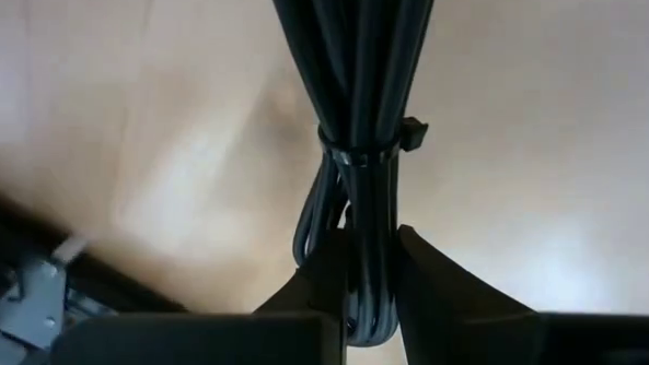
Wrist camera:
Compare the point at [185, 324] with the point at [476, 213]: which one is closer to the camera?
the point at [185, 324]
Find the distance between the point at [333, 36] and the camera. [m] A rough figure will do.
0.07 m
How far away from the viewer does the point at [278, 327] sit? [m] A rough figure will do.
0.04 m
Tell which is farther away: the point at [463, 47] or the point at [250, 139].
the point at [250, 139]
